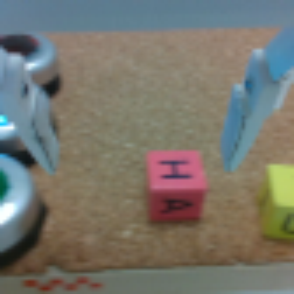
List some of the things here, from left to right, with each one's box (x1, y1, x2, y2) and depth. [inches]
red letter cube: [147, 150, 206, 220]; 9.2 in
yellow letter cube: [259, 164, 294, 238]; 9.2 in

